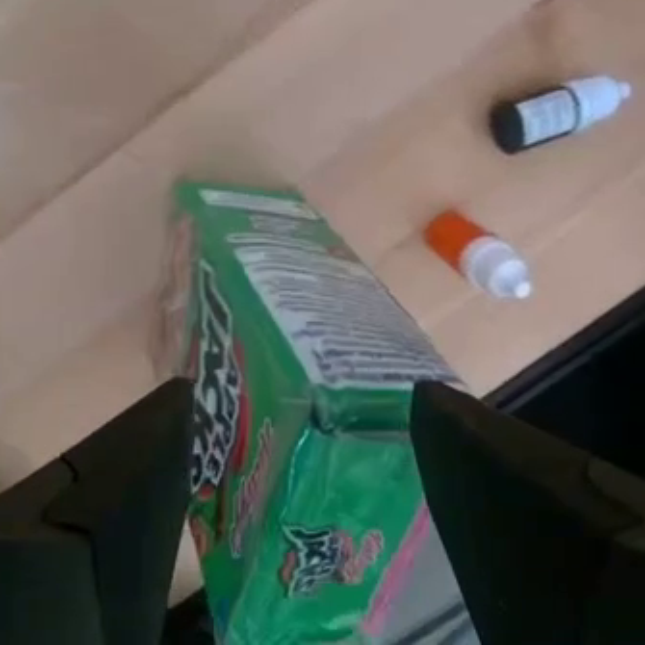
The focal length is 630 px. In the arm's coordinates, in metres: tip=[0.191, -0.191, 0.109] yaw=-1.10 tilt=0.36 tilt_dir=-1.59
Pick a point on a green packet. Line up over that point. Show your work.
Green packet: at (293, 364)
Where the gripper would land: (295, 395)
Offset right in the image ≈ 0.002 m
Offset up in the image ≈ 0.004 m
Image right, in the arm's axes = (cos(yaw), sin(yaw)) = (cos(-1.10), sin(-1.10)) = (0.454, -0.891)
Image up, in the arm's axes = (-sin(yaw), cos(yaw)) = (0.891, 0.454)
Move = offset right × image right + offset up × image up = 0.002 × (0.454, -0.891) + 0.004 × (0.891, 0.454) = (0.004, 0.000) m
New position = tip + move = (0.191, -0.191) + (0.004, 0.000) = (0.195, -0.191) m
Distance to move = √(0.004² + 0.000²) = 0.004 m
Lined up before the move (within 0.02 m)? 0.004 < 0.02, so yes
